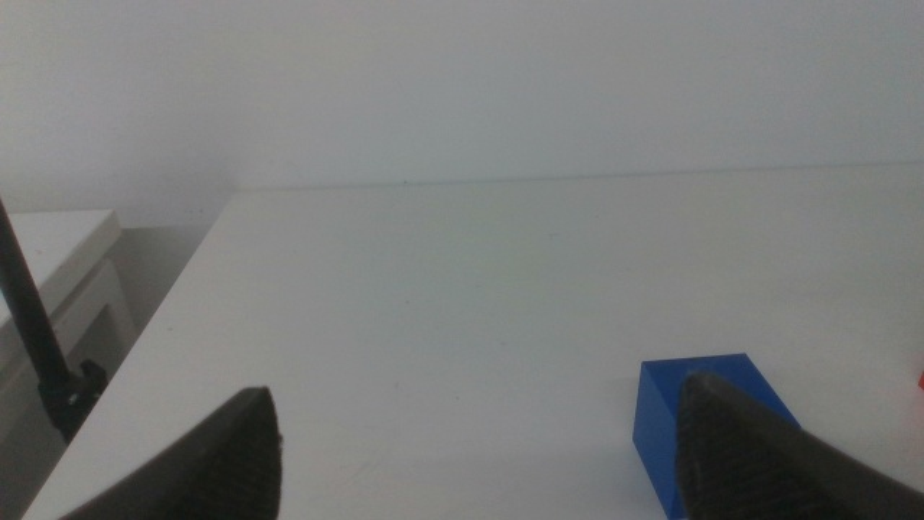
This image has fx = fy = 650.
the dark stand at (35, 347) lateral offset from jaws (metres; use signs: + is left): +0.279
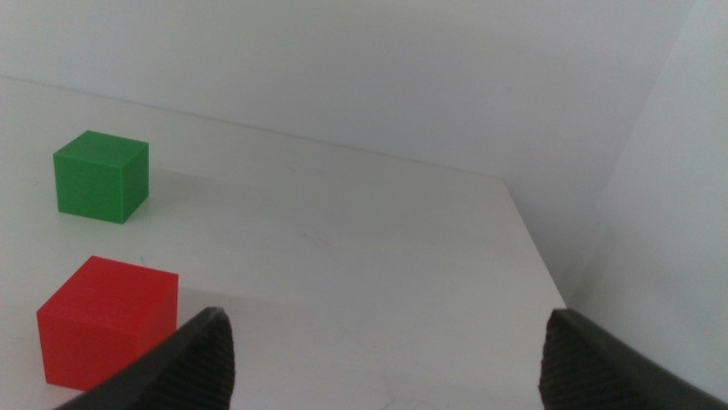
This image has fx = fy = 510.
the green cube at (100, 174) lateral offset from jaws (metres; positive means left): +0.213
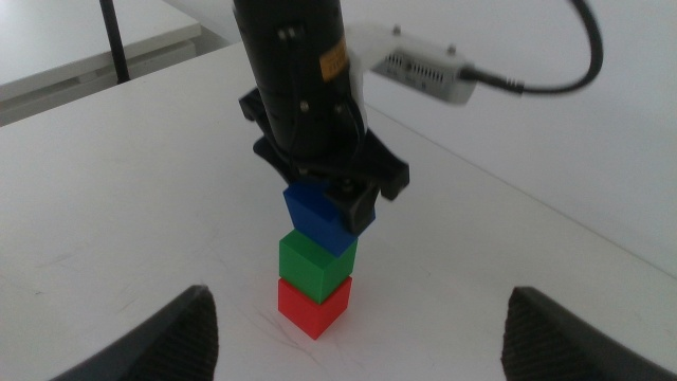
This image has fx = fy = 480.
the blue cube at (319, 216) lateral offset from jaws (metres; count left as positive): +0.022
